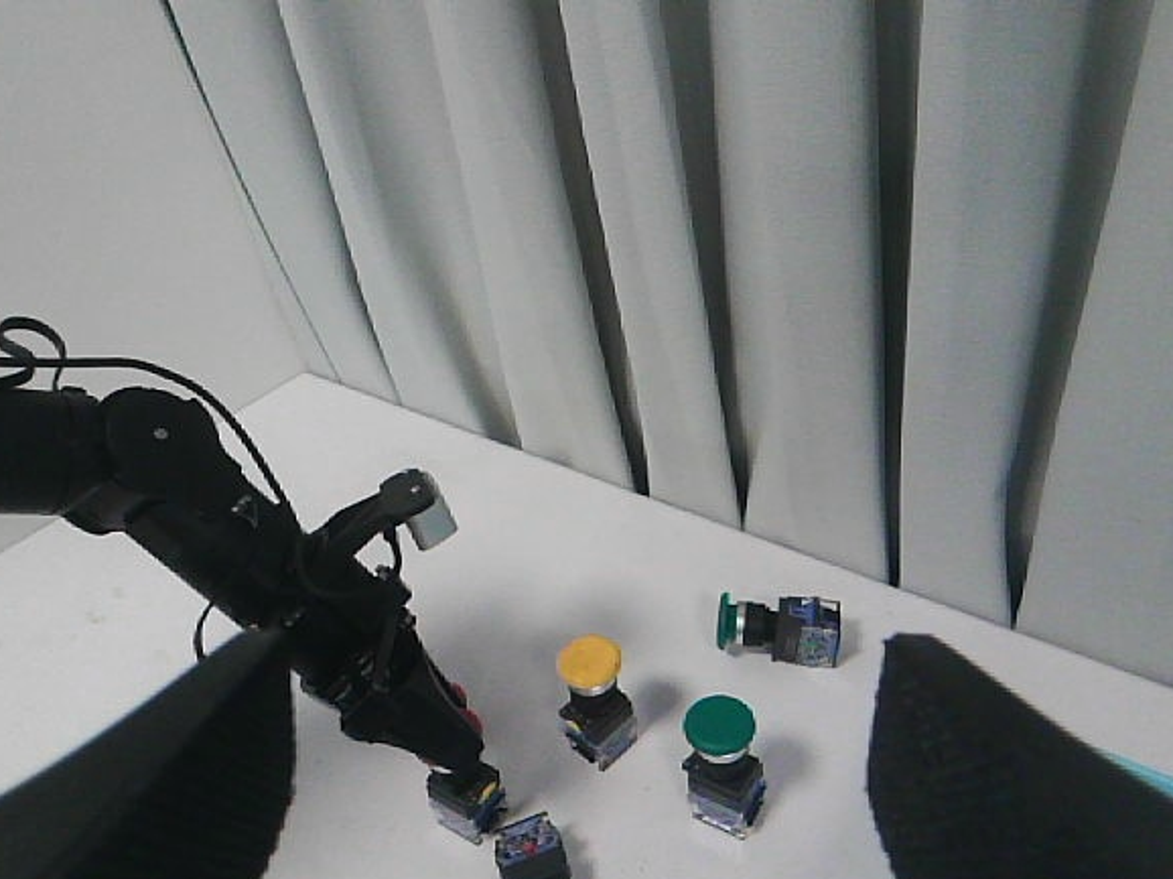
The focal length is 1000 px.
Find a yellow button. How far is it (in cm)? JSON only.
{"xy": [591, 658], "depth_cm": 57.2}
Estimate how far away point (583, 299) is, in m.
0.728
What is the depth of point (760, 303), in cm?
61.4
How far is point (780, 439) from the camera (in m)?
0.669
